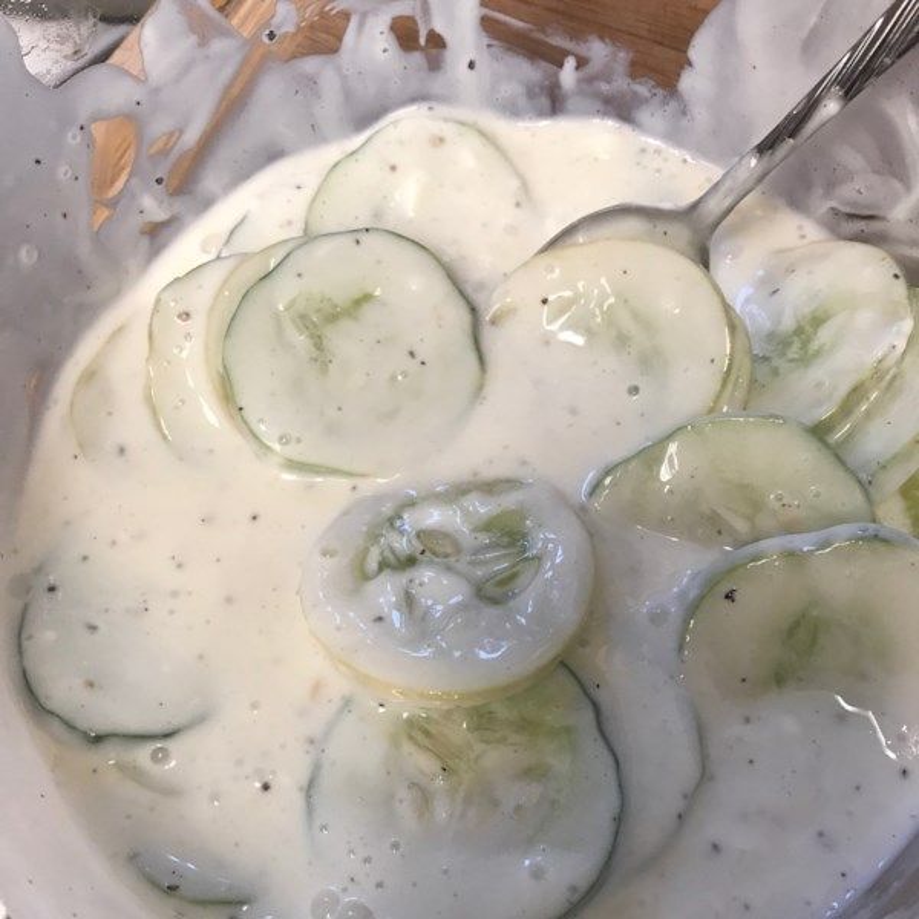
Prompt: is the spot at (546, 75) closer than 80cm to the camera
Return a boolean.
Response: true

